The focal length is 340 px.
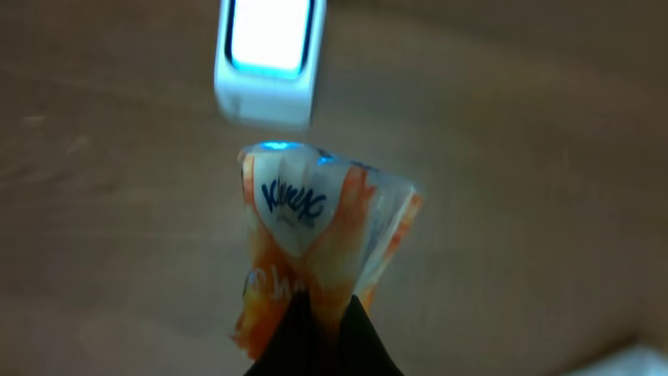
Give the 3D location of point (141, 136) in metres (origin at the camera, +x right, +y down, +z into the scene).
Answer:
(-0.194, -0.051, 0.345)

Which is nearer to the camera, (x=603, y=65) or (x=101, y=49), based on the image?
(x=101, y=49)

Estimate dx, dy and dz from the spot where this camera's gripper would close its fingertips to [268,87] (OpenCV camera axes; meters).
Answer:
(-0.057, -0.126, 0.217)

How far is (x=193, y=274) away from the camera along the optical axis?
1.068 feet

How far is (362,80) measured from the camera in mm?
369

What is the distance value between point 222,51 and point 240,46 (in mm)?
16

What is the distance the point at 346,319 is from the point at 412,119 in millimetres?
318

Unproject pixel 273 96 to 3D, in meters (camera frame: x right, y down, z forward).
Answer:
(-0.054, -0.086, 0.323)

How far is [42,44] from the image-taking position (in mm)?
355

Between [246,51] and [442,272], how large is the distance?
27.9cm

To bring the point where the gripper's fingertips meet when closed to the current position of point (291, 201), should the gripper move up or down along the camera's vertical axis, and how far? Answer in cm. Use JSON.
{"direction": "up", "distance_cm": 3.1}

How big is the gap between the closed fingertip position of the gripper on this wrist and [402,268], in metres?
0.258

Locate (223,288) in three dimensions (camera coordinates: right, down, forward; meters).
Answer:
(-0.103, 0.098, 0.325)

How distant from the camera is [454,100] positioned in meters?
0.372

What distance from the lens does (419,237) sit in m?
0.344

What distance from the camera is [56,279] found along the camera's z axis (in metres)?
0.317

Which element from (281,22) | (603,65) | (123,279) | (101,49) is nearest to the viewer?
(281,22)

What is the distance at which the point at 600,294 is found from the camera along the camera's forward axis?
13.56 inches

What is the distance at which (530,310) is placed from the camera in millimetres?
338

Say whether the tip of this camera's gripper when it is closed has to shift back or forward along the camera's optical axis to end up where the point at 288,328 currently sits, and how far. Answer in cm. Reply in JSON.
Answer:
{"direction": "back", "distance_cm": 2.4}

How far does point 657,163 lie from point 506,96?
182 mm

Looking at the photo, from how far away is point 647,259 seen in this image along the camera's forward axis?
1.160 ft

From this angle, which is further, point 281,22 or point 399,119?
point 399,119

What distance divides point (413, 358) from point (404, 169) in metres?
0.186

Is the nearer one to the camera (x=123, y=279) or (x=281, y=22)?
(x=281, y=22)

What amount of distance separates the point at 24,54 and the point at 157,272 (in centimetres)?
27.0

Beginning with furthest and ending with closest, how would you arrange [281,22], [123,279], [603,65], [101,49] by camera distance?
[603,65] → [101,49] → [123,279] → [281,22]
